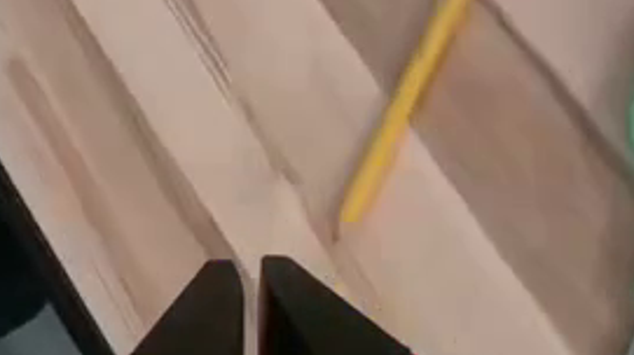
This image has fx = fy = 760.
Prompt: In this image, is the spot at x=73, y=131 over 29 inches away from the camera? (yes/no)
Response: no

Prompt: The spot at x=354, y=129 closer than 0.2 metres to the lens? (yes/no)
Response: no

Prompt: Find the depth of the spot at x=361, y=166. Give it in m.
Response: 0.257 metres, roughly.

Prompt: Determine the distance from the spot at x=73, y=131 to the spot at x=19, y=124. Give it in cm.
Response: approx 3.6 centimetres

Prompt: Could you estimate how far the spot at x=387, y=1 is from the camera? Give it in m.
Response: Somewhere near 0.238 metres.

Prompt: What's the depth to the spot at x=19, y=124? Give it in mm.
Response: Estimated at 337 millimetres.

